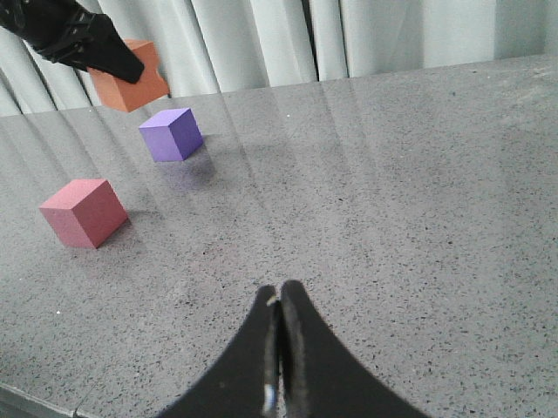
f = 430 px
I need the width of the pink cube at 85,211. A rough figure will do.

3 inches

Along the viewing direction, how far away is the pink cube at 85,211? A rough figure will do.

19 inches

